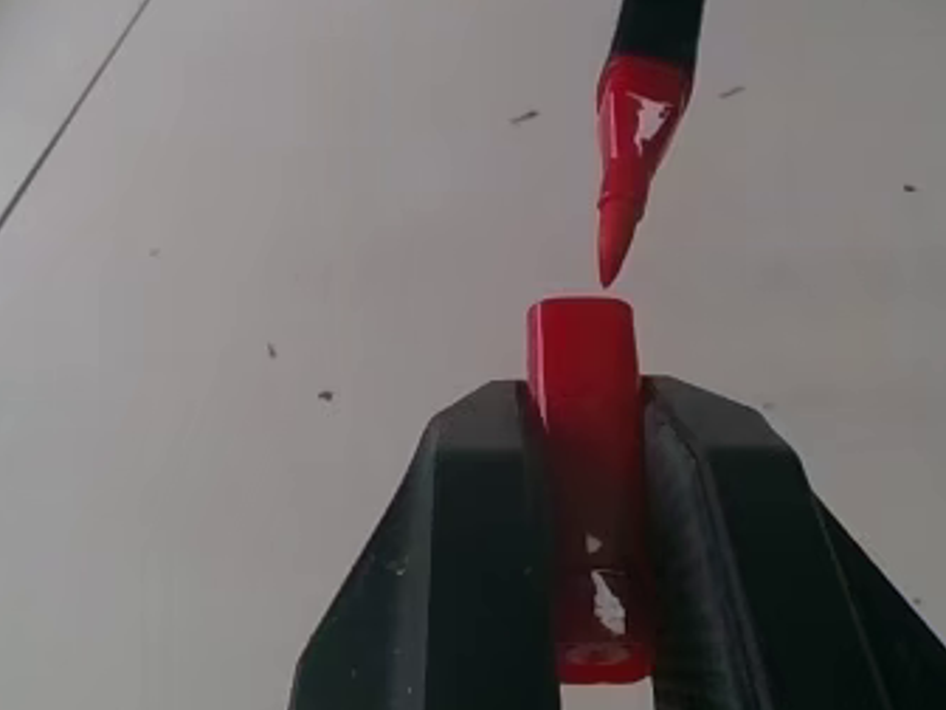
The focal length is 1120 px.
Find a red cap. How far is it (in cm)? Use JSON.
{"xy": [578, 339], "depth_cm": 9.8}
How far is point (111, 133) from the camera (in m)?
0.312
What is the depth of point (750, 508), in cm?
7.3
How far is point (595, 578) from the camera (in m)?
0.089
